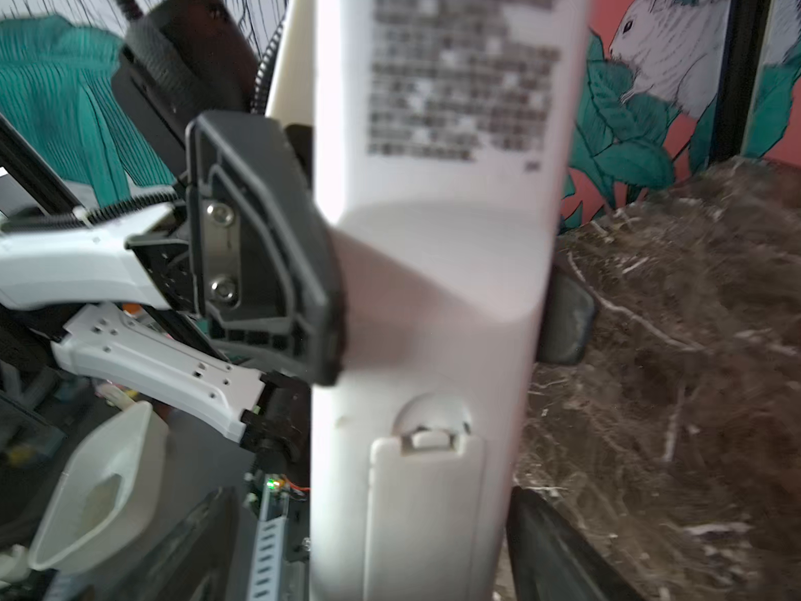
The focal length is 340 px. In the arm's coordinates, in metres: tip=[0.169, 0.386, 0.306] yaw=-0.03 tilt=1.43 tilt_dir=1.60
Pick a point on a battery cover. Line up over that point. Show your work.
Battery cover: pixel (424, 515)
Going straight down, the gripper lands at: (364, 509)
Gap right in the image ~ 0.019 m
Gap up in the image ~ -0.009 m
Image right, in the arm's axes = (cos(yaw), sin(yaw)) = (cos(-0.03), sin(-0.03)) = (1.000, -0.030)
Image up, in the arm's axes = (-sin(yaw), cos(yaw)) = (0.030, 1.000)
Move = gap right * image right + gap up * image up = 0.019 * (1.000, -0.030) + (-0.009) * (0.030, 1.000) = (0.019, -0.010) m
Goal = tip + move = (0.169, 0.386) + (0.019, -0.010) = (0.188, 0.376) m
Length of the move = sqrt(0.019**2 + (-0.010)**2) = 0.021 m
Lined up before the move (within 0.02 m)? 0.021 >= 0.02, so no
